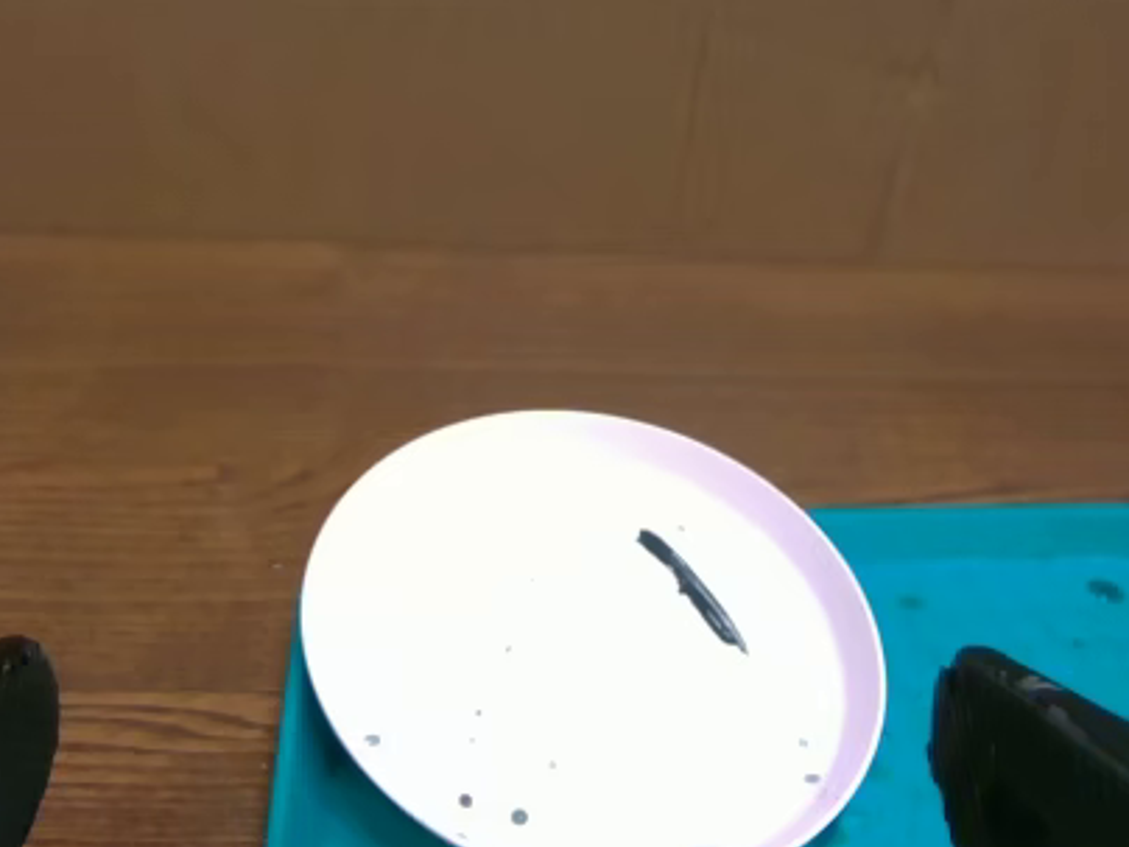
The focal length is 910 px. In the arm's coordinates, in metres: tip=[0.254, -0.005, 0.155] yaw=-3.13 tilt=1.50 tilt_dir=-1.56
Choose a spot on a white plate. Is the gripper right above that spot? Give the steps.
White plate: pixel (551, 711)
Spot straight below the gripper: below the picture
Offset right in the picture ≈ 0.030 m
Offset up in the picture ≈ 0.126 m
Picture right, in the arm's axes = (cos(yaw), sin(yaw)) = (cos(-3.13), sin(-3.13)) = (-1.000, -0.012)
Picture up, in the arm's axes = (-sin(yaw), cos(yaw)) = (0.012, -1.000)
Move = offset right · picture right + offset up · picture up = 0.030 · (-1.000, -0.012) + 0.126 · (0.012, -1.000) = (-0.028, -0.126) m
Goal = tip + move = (0.254, -0.005) + (-0.028, -0.126) = (0.226, -0.131) m
Length of the move = √((-0.028)² + (-0.126)²) = 0.129 m
Lined up (within 0.02 m)? 0.129 ≥ 0.02, so no
